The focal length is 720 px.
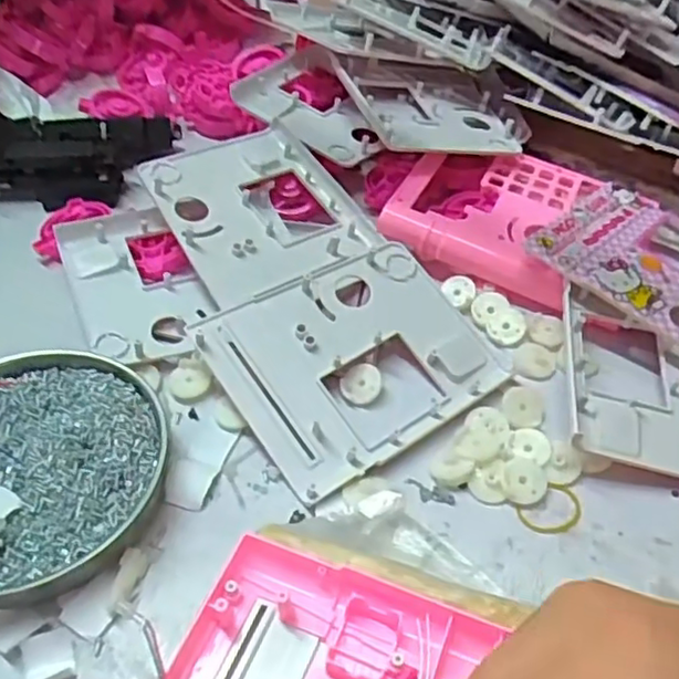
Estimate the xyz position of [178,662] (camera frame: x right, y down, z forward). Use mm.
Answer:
(-61, 122, 271)

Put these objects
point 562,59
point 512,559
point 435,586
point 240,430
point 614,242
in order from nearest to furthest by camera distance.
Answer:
point 435,586 → point 512,559 → point 240,430 → point 614,242 → point 562,59

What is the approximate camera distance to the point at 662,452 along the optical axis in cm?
35.8

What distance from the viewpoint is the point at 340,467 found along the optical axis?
0.363 meters

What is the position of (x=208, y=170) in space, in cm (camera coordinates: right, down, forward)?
(-8.7, -11.2, 47.8)

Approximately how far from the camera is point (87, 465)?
14.09 inches

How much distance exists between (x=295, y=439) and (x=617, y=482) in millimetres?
163

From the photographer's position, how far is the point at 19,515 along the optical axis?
0.339m

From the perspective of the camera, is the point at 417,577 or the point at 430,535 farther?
the point at 430,535

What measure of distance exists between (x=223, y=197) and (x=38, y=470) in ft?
0.676

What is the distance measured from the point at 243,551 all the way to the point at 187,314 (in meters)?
0.178

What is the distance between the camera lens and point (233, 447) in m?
0.377

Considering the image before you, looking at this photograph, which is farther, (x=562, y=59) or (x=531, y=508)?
(x=562, y=59)

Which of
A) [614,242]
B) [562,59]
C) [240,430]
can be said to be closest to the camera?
[240,430]

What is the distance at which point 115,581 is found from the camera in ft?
1.052

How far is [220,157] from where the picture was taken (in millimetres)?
487

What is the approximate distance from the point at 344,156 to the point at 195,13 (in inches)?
10.58

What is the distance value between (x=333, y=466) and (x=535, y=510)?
0.101 meters

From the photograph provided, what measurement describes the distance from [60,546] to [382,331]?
0.197 m

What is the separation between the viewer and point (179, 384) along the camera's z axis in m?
0.401

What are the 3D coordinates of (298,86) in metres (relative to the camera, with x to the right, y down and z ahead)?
(-0.033, -0.200, 0.570)

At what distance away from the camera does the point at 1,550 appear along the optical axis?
0.327 meters

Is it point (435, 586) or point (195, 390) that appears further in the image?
point (195, 390)
